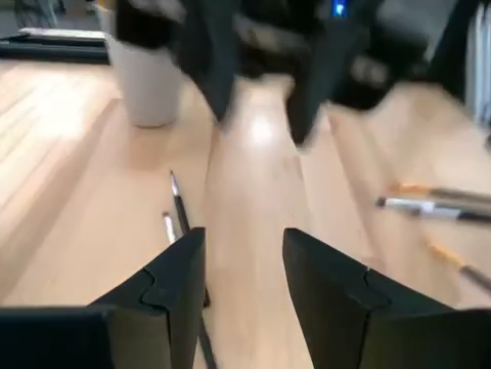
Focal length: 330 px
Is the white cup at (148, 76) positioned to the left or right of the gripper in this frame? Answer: left
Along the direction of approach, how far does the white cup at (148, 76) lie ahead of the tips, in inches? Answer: 9.9 in
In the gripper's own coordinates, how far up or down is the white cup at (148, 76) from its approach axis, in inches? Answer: up: 1.8 in
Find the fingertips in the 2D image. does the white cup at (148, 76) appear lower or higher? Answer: higher
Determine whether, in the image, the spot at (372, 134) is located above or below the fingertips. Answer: above
